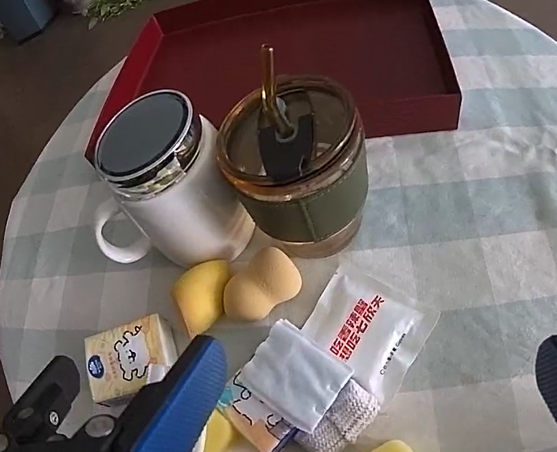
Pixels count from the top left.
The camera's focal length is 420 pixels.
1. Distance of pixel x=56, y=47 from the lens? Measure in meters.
1.747 m
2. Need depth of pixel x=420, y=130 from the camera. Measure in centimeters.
33.8 cm
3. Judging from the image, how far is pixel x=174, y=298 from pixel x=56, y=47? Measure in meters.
2.023 m
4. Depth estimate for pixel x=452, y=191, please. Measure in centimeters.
30.5 cm
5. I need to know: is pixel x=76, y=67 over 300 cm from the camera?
no
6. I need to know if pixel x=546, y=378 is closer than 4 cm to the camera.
no
